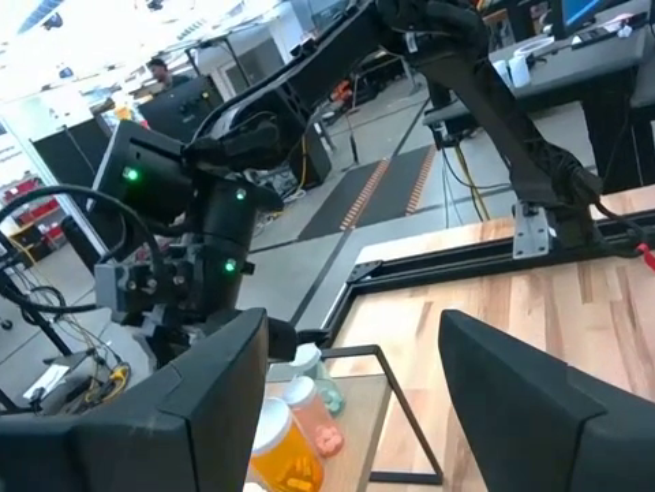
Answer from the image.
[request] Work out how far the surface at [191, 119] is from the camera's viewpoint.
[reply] 165.3 in
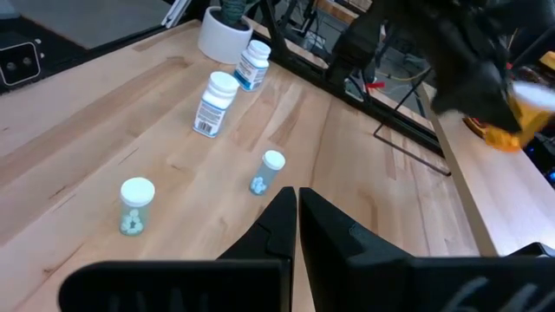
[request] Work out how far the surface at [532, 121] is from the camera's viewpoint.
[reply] 11.6 in
